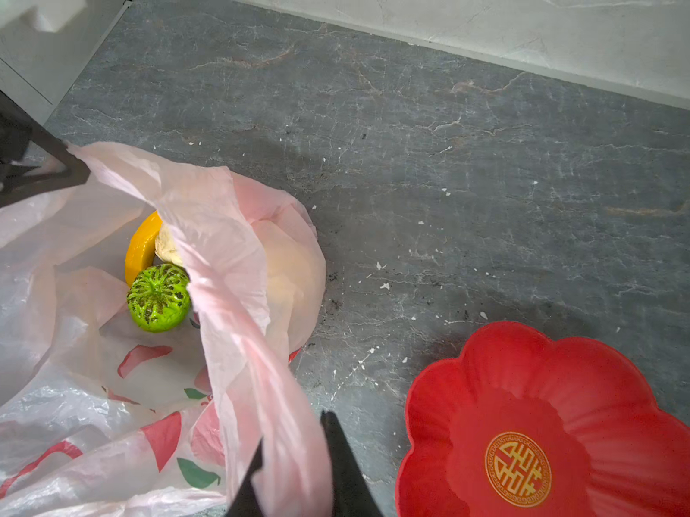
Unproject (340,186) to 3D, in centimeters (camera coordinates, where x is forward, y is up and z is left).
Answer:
(39.6, 9.2, 0.9)

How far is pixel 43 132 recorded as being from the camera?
0.505 ft

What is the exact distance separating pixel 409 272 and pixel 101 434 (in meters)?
0.325

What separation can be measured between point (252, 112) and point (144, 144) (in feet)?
0.569

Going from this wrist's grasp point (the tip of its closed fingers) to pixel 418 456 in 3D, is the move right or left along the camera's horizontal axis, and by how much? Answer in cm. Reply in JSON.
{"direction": "right", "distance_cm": 8.1}

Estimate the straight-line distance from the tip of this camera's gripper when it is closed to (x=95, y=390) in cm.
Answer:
21.5

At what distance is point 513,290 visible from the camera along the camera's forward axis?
0.364 meters

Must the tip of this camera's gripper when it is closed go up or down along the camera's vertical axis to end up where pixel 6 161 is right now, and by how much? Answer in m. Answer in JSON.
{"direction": "up", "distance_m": 0.100}

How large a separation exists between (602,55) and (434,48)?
0.213 metres

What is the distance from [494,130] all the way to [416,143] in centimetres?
10.4

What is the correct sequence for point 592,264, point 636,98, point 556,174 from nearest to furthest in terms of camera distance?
point 592,264, point 556,174, point 636,98

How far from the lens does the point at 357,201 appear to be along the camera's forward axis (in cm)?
39.1

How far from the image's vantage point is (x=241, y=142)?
413 mm

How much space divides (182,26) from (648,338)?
0.772 m

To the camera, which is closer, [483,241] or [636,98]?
[483,241]

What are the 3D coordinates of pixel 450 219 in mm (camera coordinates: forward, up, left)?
(386, 46, -130)

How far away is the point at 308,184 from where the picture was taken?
39.6 cm

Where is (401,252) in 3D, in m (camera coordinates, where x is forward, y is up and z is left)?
(0.373, 0.006, -0.067)

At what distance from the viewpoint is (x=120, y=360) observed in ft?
0.890

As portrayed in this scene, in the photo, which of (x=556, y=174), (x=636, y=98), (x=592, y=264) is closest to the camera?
(x=592, y=264)

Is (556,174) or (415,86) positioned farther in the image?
(415,86)

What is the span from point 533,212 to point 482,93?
0.176 m

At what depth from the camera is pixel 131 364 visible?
10.82 inches

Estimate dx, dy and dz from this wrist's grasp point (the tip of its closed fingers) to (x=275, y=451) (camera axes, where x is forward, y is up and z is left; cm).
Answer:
(-2.2, 0.5, 0.3)

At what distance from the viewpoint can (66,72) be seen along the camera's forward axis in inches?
19.35

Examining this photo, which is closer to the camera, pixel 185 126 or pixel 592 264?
pixel 592 264

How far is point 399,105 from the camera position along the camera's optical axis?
43.3 centimetres
